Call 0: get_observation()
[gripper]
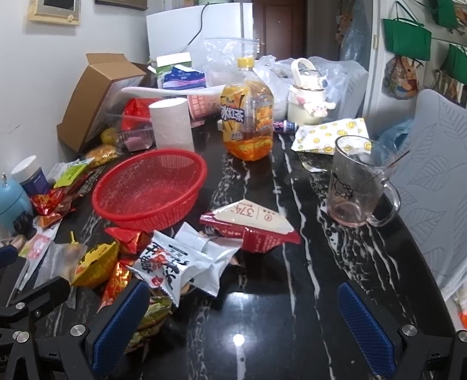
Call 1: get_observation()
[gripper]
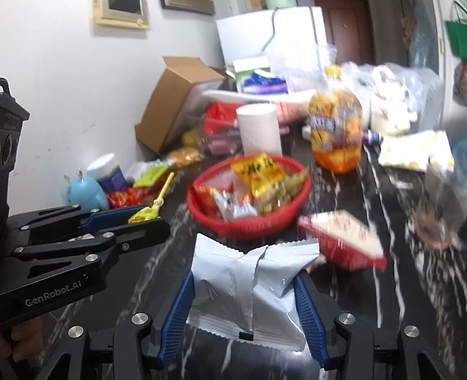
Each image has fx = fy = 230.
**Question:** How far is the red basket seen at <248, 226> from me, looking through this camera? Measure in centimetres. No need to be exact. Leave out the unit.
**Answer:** 26

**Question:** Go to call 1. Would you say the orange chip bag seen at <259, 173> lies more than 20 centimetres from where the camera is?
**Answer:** Yep

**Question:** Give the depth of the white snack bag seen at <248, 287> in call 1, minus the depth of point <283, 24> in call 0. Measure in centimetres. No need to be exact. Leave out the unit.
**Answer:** -286

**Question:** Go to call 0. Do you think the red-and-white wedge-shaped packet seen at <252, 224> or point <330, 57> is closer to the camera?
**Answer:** red-and-white wedge-shaped packet seen at <252, 224>

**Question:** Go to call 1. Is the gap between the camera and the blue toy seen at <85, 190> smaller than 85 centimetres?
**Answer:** Yep

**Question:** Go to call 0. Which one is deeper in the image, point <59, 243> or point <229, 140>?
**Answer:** point <229, 140>

